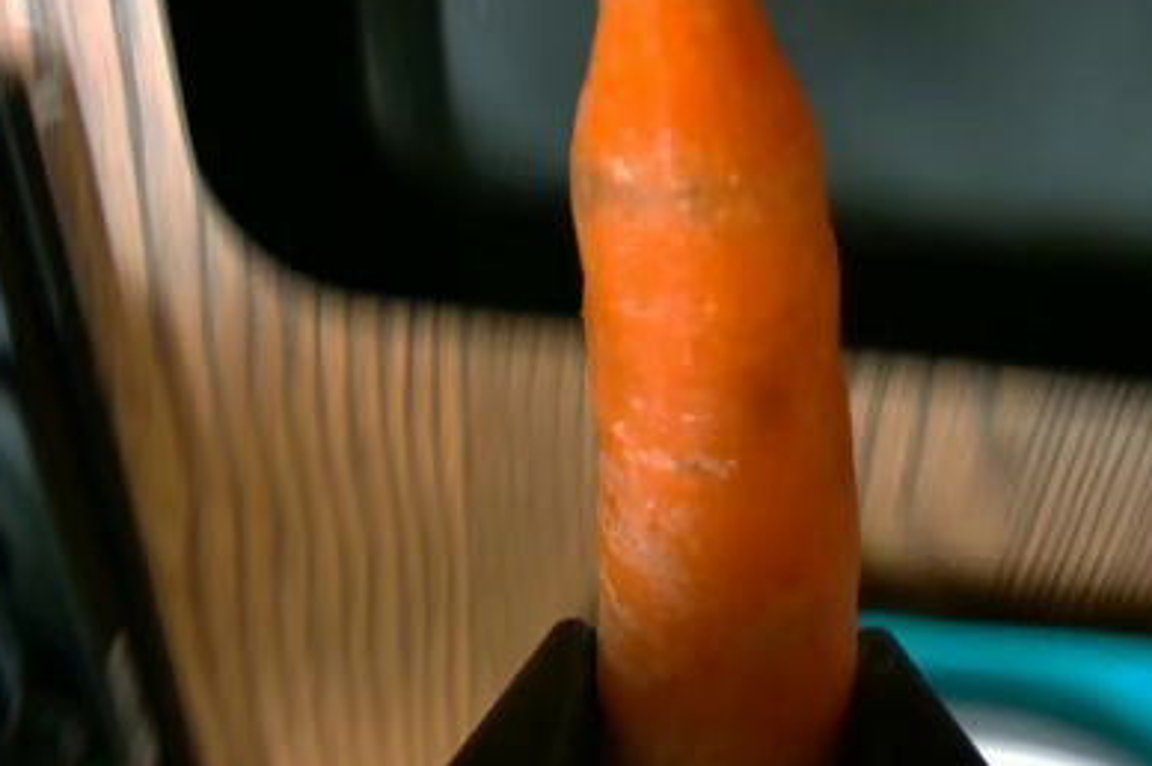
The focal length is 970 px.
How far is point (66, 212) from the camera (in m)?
0.20
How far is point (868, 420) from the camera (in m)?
0.20
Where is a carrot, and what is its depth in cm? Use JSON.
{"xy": [702, 215], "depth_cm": 6.8}
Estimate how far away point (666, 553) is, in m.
0.07
